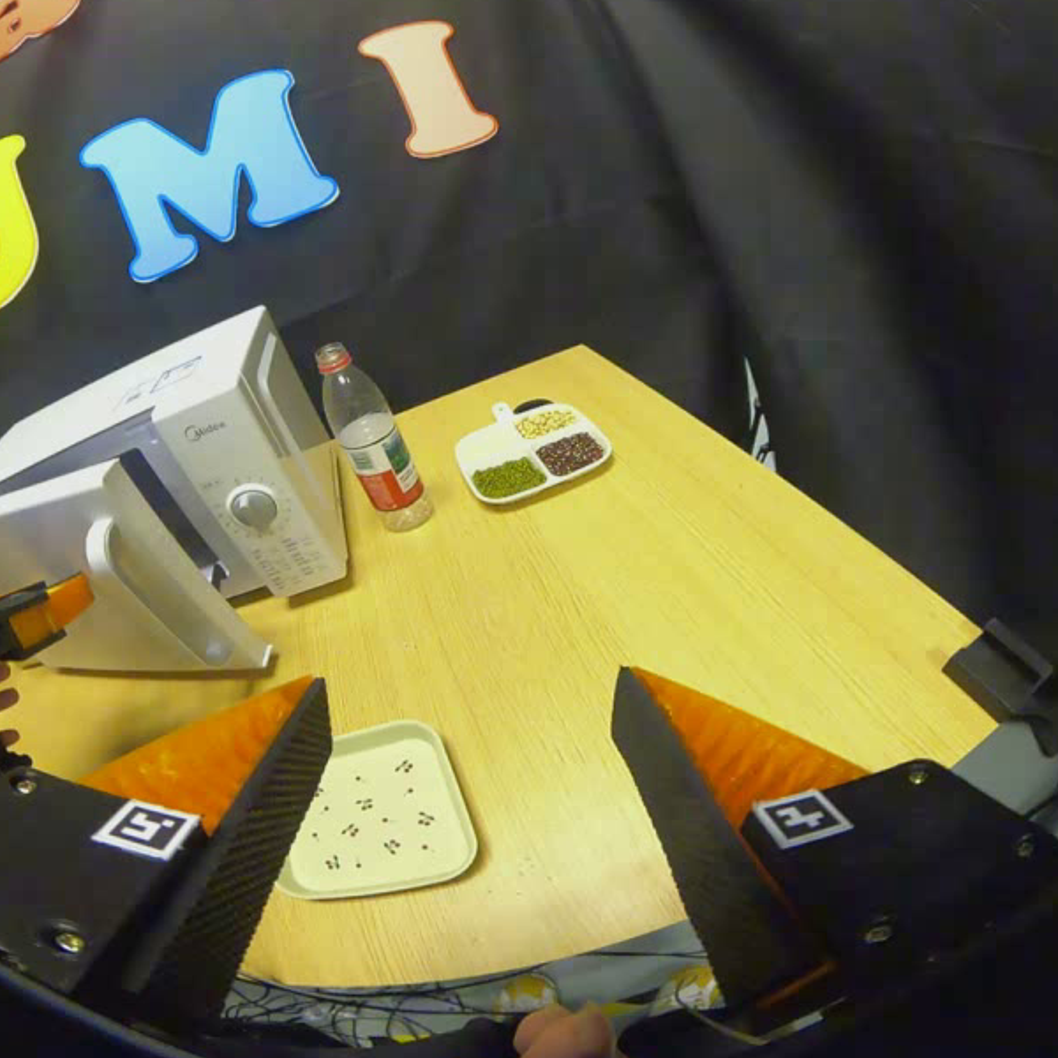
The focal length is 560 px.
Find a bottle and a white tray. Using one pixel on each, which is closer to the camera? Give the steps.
Bottle: at (362, 418), depth ~ 52.4 cm
White tray: at (496, 445), depth ~ 65.1 cm
Depths: 52.4 < 65.1
Closer to the camera: bottle
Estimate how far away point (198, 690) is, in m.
0.445
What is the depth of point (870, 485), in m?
0.649
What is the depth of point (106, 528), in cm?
31.2
